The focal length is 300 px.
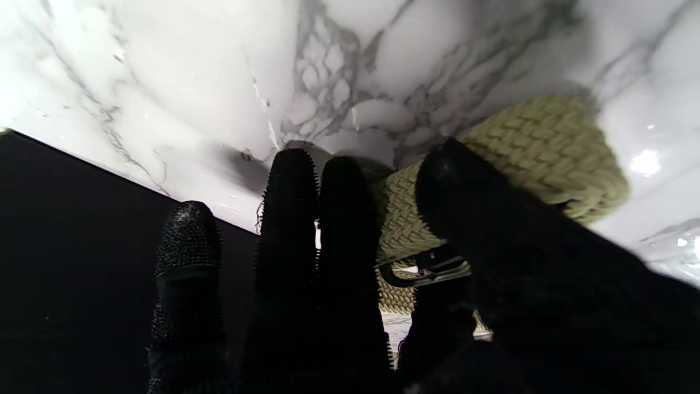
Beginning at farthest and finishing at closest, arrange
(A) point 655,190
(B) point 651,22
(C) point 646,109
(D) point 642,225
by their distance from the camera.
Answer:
(D) point 642,225 > (A) point 655,190 > (C) point 646,109 > (B) point 651,22

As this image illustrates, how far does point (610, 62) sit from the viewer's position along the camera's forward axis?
3.11 inches

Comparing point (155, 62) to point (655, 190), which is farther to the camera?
point (655, 190)

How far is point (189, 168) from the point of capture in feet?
0.448

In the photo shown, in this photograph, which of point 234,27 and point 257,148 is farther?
point 257,148

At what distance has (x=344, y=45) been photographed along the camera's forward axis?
82mm

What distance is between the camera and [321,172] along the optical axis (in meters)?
0.128

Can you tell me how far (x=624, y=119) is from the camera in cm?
9.4

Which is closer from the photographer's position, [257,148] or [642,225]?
[257,148]

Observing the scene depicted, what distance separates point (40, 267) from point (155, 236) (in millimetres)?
43

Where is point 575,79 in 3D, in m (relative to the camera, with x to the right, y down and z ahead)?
(0.066, -0.035, 0.084)

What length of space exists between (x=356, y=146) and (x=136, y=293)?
121 millimetres

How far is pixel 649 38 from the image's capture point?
7.3 centimetres

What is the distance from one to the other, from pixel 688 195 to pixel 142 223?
24.6 centimetres

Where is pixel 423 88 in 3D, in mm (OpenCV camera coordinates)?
(25, -34, 91)

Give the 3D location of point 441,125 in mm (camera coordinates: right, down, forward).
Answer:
(34, -26, 103)

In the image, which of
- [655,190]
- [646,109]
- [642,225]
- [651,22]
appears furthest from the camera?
[642,225]

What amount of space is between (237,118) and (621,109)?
0.125 m

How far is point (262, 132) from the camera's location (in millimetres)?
113

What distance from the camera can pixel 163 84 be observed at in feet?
0.321

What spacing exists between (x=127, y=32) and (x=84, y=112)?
4.8cm

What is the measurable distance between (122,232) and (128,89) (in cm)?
7.3

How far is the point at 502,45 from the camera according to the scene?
78mm
